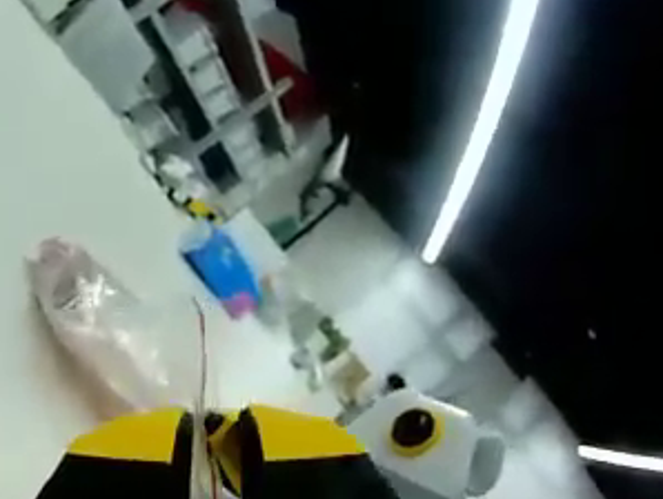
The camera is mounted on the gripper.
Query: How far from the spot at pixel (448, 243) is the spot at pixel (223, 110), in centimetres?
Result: 287.3
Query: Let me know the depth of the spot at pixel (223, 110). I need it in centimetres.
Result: 343.3
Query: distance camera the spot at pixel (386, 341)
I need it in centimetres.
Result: 532.7
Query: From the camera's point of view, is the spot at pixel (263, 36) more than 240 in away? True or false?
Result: false
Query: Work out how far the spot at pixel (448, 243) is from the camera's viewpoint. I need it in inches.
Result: 201.0
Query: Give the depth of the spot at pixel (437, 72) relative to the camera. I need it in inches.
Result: 133.2
